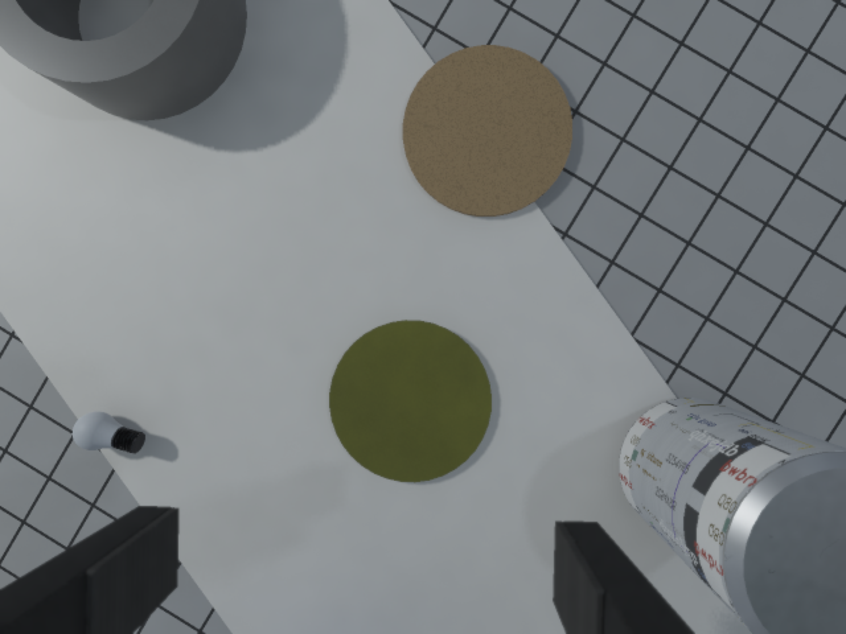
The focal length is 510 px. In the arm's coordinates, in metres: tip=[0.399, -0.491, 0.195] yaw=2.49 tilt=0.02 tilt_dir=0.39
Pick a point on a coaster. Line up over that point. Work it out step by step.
Coaster: at (410, 400)
Where the gripper would land: (405, 418)
Gap right in the image ~ 0.002 m
Gap up in the image ~ 0.009 m
Image right, in the arm's axes = (cos(yaw), sin(yaw)) = (cos(2.49), sin(2.49)) = (-0.795, 0.606)
Image up, in the arm's axes = (-sin(yaw), cos(yaw)) = (-0.606, -0.795)
Move = gap right * image right + gap up * image up = 0.002 * (-0.795, 0.606) + 0.009 * (-0.606, -0.795) = (-0.007, -0.006) m
New position = tip + move = (0.399, -0.491) + (-0.007, -0.006) = (0.392, -0.497) m
Distance to move = sqrt((-0.007)**2 + (-0.006)**2) = 0.009 m
Lined up before the move (within 0.02 m)? 0.009 < 0.02, so yes
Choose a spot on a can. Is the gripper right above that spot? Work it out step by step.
Can: at (744, 510)
Where the gripper would land: (405, 418)
Gap right in the image ~ 0.121 m
Gap up in the image ~ -0.005 m
Image right, in the arm's axes = (cos(yaw), sin(yaw)) = (cos(2.49), sin(2.49)) = (-0.795, 0.606)
Image up, in the arm's axes = (-sin(yaw), cos(yaw)) = (-0.606, -0.795)
Move = gap right * image right + gap up * image up = 0.121 * (-0.795, 0.606) + (-0.005) * (-0.606, -0.795) = (-0.093, 0.077) m
New position = tip + move = (0.399, -0.491) + (-0.093, 0.077) = (0.306, -0.414) m
Distance to move = sqrt((-0.093)**2 + 0.077**2) = 0.121 m
Lined up (within 0.02 m)? 0.121 >= 0.02, so no
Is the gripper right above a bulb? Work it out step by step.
Bulb: at (106, 433)
Where the gripper would land: (405, 418)
Gap right in the image ~ -0.158 m
Gap up in the image ~ -0.011 m
Image right, in the arm's axes = (cos(yaw), sin(yaw)) = (cos(2.49), sin(2.49)) = (-0.795, 0.606)
Image up, in the arm's axes = (-sin(yaw), cos(yaw)) = (-0.606, -0.795)
Move = gap right * image right + gap up * image up = -0.158 * (-0.795, 0.606) + (-0.011) * (-0.606, -0.795) = (0.132, -0.087) m
New position = tip + move = (0.399, -0.491) + (0.132, -0.087) = (0.531, -0.578) m
Distance to move = sqrt(0.132**2 + (-0.087)**2) = 0.158 m
Lined up (within 0.02 m)? 0.158 >= 0.02, so no
